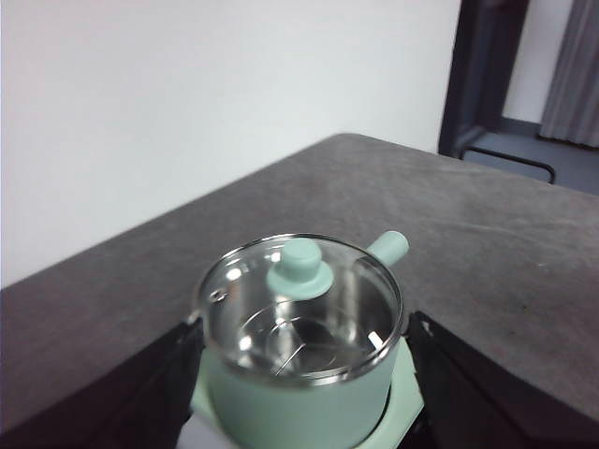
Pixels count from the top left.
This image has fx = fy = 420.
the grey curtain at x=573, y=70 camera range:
284.5 centimeters
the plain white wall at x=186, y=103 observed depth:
67.6 centimeters
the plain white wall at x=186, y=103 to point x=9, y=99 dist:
24.5 centimeters
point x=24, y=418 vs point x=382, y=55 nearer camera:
point x=24, y=418
